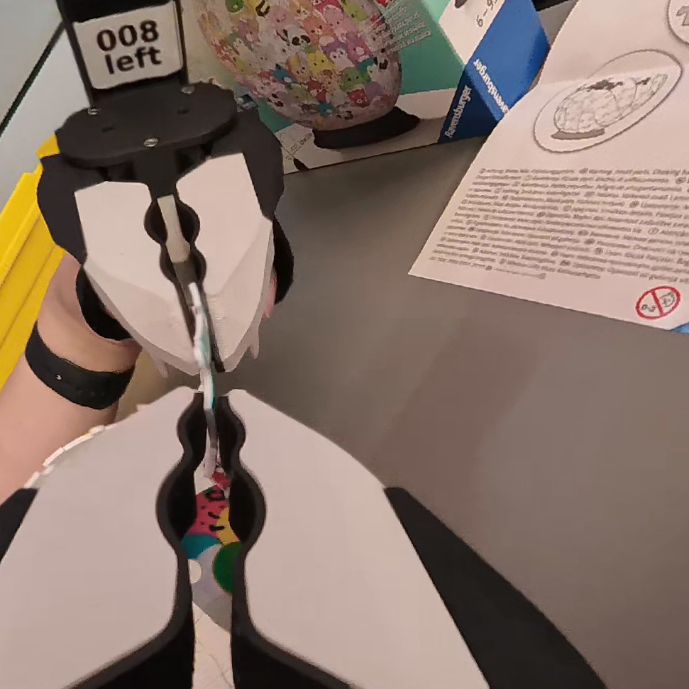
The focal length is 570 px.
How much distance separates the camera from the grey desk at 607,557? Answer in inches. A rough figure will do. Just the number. 7
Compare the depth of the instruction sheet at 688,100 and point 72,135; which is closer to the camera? point 72,135
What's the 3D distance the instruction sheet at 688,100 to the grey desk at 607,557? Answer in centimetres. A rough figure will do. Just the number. 17
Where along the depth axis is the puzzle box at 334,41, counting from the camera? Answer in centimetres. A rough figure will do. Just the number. 30
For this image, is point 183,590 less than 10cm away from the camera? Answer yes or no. Yes
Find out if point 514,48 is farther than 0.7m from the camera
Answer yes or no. No
